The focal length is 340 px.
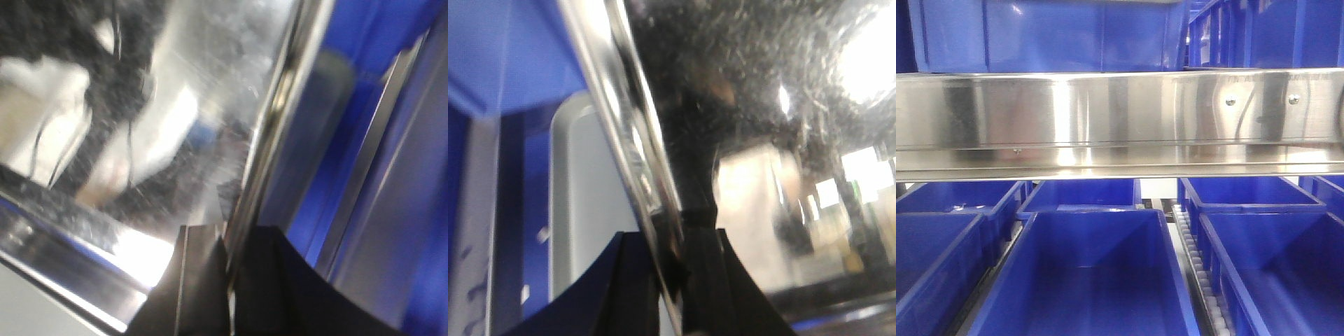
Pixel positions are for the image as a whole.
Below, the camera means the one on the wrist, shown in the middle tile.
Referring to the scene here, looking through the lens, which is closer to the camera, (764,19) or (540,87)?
(764,19)

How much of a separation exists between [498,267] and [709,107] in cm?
22.5

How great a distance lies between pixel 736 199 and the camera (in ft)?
0.677

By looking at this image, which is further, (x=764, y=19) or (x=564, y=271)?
(x=564, y=271)

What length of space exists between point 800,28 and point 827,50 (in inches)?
0.60

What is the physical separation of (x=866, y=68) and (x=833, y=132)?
0.030 metres

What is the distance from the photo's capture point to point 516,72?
0.961 feet

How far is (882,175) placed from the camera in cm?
18.2

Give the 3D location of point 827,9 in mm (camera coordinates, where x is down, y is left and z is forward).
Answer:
(-57, -65, 139)

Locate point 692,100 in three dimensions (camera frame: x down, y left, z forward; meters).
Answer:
(-0.023, -0.013, 0.151)

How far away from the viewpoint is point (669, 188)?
0.499 ft

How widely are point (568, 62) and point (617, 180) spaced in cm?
11.0

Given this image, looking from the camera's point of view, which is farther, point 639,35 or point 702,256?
point 639,35

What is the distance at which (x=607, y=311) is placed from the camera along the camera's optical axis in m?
0.069

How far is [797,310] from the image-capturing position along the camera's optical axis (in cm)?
22.0

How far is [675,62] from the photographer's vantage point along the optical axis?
146mm

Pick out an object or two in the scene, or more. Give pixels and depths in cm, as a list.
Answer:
- silver tray [763, 104]: 15.5 cm

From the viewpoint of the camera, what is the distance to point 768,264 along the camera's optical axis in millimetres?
209
